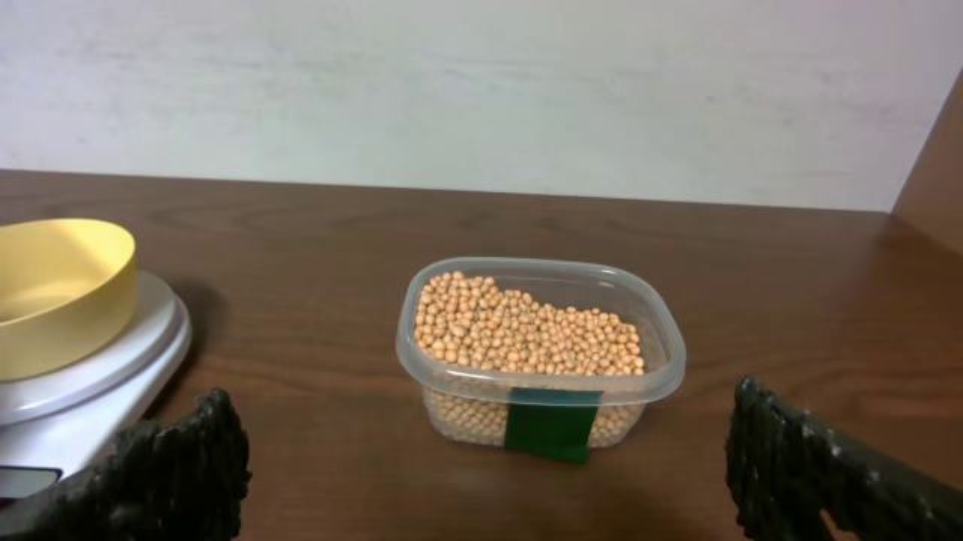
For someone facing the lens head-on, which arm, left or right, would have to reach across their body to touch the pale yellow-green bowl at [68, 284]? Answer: Left.
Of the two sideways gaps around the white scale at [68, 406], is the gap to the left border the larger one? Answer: No.
